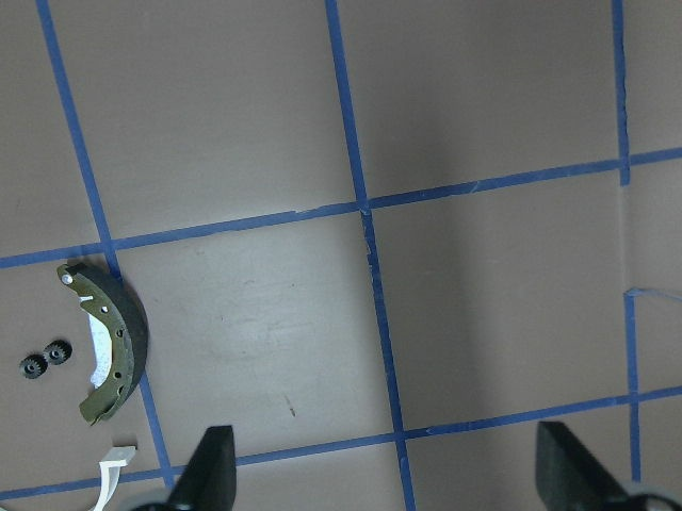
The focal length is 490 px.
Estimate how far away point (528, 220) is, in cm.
46.2
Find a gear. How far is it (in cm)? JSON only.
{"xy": [58, 351], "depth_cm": 46.9}
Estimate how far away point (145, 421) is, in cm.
49.6
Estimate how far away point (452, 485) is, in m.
0.519
